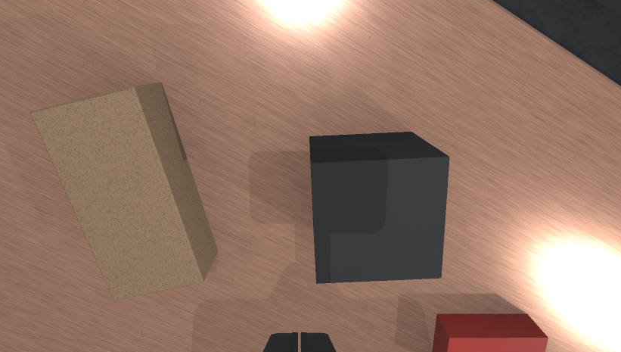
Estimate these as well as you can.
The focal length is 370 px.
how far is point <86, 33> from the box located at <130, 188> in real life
9.0 centimetres.

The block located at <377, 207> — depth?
16.8 centimetres.

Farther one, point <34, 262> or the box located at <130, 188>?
Point <34, 262>.

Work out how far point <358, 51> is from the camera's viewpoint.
20.6 centimetres.

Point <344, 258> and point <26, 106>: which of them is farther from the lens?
Point <26, 106>.

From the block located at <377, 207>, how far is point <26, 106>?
20.5 centimetres.

